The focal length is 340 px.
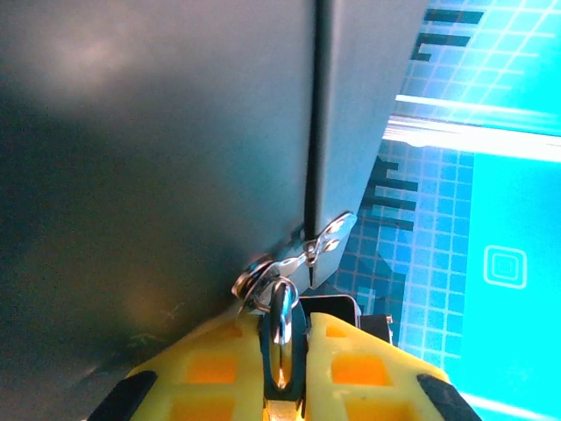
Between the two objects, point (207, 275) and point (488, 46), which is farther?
point (488, 46)

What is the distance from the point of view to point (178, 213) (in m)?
0.052

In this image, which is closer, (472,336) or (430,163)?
(472,336)

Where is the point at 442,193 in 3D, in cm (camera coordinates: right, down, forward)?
(33.7, -3.5, 70.7)

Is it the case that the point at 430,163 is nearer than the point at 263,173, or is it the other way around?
the point at 263,173

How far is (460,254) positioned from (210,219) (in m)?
0.712

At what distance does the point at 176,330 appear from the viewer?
0.072 metres

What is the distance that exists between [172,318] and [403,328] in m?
0.653

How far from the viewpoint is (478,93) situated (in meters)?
0.615

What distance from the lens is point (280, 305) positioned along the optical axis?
0.072 m

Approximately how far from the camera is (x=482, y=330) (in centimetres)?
61.9

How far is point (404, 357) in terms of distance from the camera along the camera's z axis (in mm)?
68

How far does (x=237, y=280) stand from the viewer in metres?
0.082

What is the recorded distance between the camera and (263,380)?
0.062 m

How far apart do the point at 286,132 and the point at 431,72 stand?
0.636 m

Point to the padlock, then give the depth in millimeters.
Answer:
(280, 307), 72 millimeters

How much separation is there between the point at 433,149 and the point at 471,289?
0.300m

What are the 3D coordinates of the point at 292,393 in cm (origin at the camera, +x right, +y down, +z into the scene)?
(0.2, 3.6, 6.7)
